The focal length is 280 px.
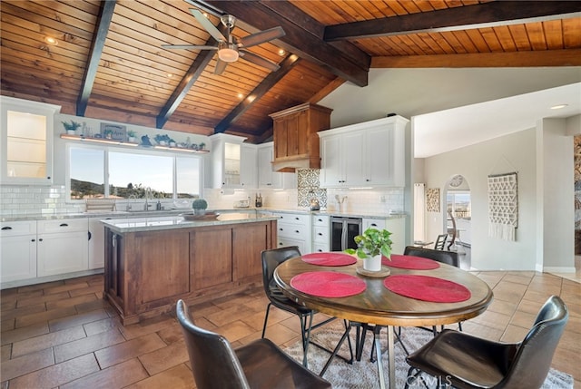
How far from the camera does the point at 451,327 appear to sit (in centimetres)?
278

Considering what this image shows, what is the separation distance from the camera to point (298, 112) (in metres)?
5.49

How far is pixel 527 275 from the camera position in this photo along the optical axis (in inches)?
175

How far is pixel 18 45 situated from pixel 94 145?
1.72 metres

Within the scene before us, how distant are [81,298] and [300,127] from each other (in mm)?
4315

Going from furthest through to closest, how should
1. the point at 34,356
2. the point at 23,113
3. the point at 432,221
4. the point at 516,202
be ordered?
the point at 432,221
the point at 516,202
the point at 23,113
the point at 34,356

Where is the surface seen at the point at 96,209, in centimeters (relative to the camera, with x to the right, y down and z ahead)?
(-342, 26, 490)

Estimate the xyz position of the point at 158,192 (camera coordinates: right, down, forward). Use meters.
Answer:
(-2.75, -0.04, 5.78)

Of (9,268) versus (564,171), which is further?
(564,171)

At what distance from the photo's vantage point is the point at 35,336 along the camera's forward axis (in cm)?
248

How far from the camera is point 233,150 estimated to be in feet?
21.1

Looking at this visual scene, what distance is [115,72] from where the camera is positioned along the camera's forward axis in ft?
14.5

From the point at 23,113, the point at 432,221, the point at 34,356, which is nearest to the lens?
the point at 34,356

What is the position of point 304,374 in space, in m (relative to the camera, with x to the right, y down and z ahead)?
(0.06, 0.83, 1.27)

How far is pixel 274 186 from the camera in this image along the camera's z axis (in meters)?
6.58

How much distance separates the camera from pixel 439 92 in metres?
4.31

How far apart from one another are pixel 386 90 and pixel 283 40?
2.19m

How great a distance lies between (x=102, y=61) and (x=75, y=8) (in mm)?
951

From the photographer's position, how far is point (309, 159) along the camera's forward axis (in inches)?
207

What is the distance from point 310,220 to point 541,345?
4.19 m

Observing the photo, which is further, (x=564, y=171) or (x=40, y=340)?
(x=564, y=171)

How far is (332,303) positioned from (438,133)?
5.51m

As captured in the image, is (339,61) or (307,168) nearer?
(339,61)
